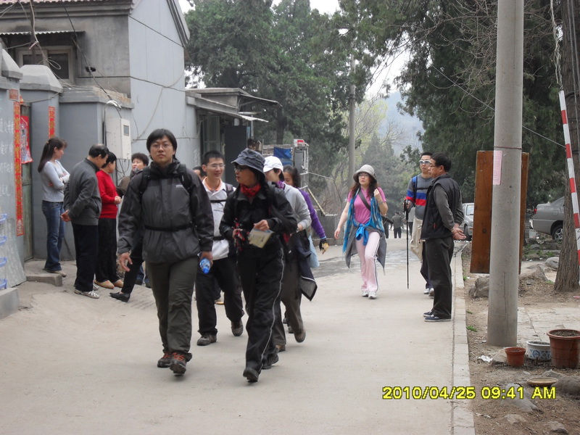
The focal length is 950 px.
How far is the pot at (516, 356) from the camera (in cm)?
707.0
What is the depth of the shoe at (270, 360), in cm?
713.0
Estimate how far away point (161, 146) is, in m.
6.777
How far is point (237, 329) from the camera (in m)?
8.667
